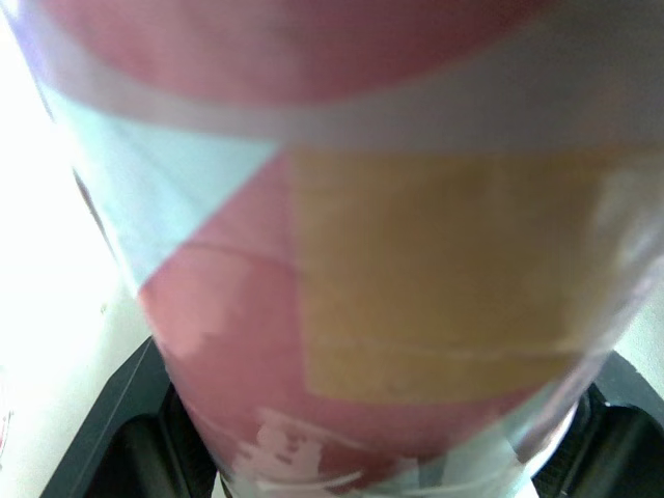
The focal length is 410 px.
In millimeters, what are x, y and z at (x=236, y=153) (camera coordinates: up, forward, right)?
(11, 46, -11)

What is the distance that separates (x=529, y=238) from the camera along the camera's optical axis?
0.162 feet

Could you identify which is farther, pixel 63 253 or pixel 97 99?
pixel 63 253

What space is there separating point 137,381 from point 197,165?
3.9cm

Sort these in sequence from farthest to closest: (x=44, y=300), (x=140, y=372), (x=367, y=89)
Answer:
(x=44, y=300)
(x=140, y=372)
(x=367, y=89)

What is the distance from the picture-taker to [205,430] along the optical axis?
0.064 m

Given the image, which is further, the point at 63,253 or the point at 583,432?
the point at 63,253

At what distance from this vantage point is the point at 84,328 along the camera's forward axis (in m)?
0.140

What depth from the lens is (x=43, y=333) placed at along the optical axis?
5.64 inches

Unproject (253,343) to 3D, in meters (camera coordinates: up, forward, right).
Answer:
(-0.012, 0.053, -0.010)

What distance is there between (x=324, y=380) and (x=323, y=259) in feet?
0.054

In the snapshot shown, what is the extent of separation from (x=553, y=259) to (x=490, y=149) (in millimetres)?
17

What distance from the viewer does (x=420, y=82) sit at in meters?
0.043

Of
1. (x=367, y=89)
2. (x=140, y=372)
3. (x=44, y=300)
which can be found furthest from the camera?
(x=44, y=300)

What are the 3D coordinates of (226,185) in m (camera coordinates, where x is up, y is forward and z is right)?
(0.007, 0.048, -0.012)

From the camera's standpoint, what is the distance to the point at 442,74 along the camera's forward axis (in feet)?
0.140

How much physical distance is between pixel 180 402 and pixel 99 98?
0.149ft

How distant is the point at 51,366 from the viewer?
0.138m

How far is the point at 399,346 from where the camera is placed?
50mm

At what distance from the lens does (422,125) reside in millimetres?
44

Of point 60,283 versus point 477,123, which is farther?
point 60,283

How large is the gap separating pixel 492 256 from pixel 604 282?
27 millimetres
